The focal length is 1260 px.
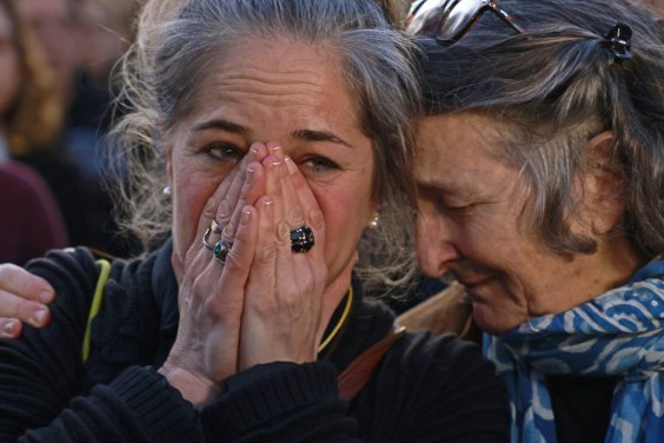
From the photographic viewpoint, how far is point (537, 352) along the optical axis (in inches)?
110

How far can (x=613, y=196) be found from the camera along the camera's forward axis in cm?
282

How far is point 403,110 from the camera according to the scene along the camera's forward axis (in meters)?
2.71

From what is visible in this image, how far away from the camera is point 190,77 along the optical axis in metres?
2.65

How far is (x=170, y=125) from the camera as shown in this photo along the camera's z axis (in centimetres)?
273

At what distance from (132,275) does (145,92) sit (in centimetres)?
43

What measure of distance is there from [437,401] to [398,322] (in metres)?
0.56

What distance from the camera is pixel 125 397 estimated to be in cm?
237

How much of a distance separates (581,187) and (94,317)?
1.10 m

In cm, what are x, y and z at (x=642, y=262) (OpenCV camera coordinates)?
(70, 9, 286)

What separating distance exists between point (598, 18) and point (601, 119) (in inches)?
9.0

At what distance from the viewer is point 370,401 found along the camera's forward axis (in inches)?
105

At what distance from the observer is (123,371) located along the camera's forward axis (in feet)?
8.24

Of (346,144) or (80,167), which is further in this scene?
(80,167)

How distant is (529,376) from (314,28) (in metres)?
0.95

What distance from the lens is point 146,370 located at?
2428 mm

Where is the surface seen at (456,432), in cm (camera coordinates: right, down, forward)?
(26, 44, 265)

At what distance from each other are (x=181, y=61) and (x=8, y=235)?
211cm

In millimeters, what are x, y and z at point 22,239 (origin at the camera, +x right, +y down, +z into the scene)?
(-1129, 67, 4599)

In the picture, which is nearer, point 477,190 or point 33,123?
point 477,190

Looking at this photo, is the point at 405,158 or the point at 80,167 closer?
the point at 405,158
